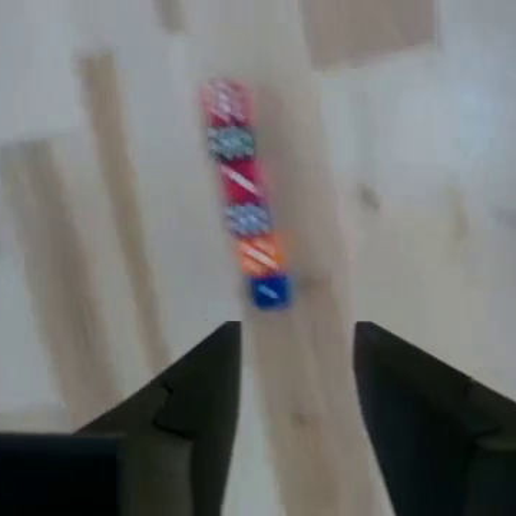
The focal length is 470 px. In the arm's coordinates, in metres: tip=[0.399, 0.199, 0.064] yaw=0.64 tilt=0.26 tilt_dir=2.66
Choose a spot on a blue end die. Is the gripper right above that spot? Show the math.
Blue end die: pixel (271, 288)
Spot straight below the gripper: (307, 285)
Gap right in the image ~ -0.013 m
Gap up in the image ~ 0.001 m
Image right, in the arm's axes = (cos(yaw), sin(yaw)) = (cos(0.64), sin(0.64)) = (0.802, 0.597)
Image up, in the arm's axes = (-sin(yaw), cos(yaw)) = (-0.597, 0.802)
Move = gap right * image right + gap up * image up = -0.013 * (0.802, 0.597) + 0.001 * (-0.597, 0.802) = (-0.011, -0.007) m
Target = tip + move = (0.399, 0.199) + (-0.011, -0.007) = (0.388, 0.192) m
Distance to move = sqrt((-0.011)**2 + (-0.007)**2) = 0.013 m
Lined up (within 0.02 m)? 0.013 < 0.02, so yes
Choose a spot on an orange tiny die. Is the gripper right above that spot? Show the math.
Orange tiny die: pixel (261, 258)
Spot straight below the gripper: (307, 285)
Gap right in the image ~ -0.016 m
Gap up in the image ~ 0.012 m
Image right, in the arm's axes = (cos(yaw), sin(yaw)) = (cos(0.64), sin(0.64)) = (0.802, 0.597)
Image up, in the arm's axes = (-sin(yaw), cos(yaw)) = (-0.597, 0.802)
Move = gap right * image right + gap up * image up = -0.016 * (0.802, 0.597) + 0.012 * (-0.597, 0.802) = (-0.020, 0.000) m
Target = tip + move = (0.399, 0.199) + (-0.020, 0.000) = (0.379, 0.199) m
Distance to move = sqrt((-0.020)**2 + 0.000**2) = 0.02000 m
Lined up (within 0.02 m)? 0.02000 >= 0.02, so no
